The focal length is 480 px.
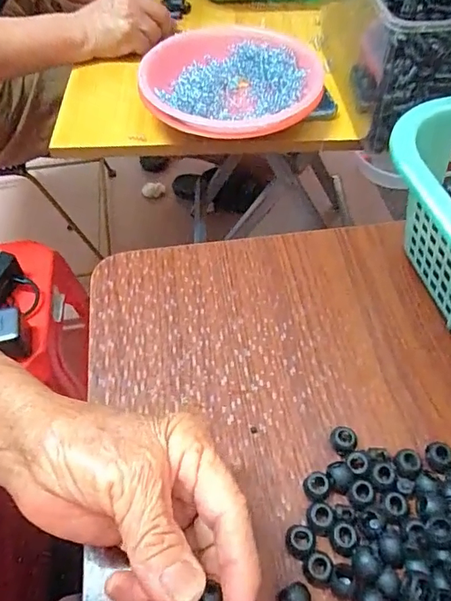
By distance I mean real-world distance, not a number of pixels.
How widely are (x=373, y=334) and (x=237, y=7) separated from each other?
24.17 inches

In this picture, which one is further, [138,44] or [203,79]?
[138,44]

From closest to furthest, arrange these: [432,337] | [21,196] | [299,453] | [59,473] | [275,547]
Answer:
1. [59,473]
2. [275,547]
3. [299,453]
4. [432,337]
5. [21,196]

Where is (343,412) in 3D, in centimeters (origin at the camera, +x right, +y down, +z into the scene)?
(7.6, 7.2, 30.6)

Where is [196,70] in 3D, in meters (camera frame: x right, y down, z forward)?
(-0.033, -0.268, 0.556)

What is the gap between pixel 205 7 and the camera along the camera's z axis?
2.421 feet

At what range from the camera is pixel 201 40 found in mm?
574

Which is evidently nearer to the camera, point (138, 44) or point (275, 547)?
point (275, 547)

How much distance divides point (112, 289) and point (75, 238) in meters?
1.041

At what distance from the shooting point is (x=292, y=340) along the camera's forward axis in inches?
13.23

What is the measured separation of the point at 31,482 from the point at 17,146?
0.651 metres

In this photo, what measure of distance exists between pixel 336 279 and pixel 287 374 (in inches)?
3.55

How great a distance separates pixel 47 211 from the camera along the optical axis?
130.0 centimetres

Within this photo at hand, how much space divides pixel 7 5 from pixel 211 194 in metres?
0.583

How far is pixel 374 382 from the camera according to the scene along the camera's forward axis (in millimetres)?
318

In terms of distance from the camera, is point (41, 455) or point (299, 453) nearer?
point (41, 455)

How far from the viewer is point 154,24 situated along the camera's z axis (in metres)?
0.621

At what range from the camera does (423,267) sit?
348 mm

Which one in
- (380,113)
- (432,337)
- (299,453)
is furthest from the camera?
(380,113)

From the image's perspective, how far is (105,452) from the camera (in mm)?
200

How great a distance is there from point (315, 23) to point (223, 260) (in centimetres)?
51.4

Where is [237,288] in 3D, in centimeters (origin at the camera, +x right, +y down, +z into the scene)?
(1.0, -1.0, 36.3)

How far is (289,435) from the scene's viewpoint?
295 millimetres
